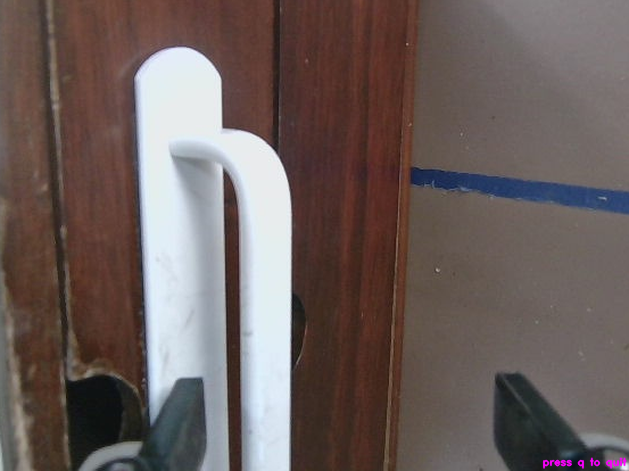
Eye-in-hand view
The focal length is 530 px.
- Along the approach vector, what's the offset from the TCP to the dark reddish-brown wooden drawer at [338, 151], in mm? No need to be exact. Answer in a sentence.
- The approach-axis offset between the TCP and the dark reddish-brown wooden drawer at [338, 151] is 63 mm.
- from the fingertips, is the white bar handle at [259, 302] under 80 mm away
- yes
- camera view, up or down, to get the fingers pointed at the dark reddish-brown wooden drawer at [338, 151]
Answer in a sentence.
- As shown by the wrist cam, the gripper reaches the dark reddish-brown wooden drawer at [338, 151] in aim by moving up.
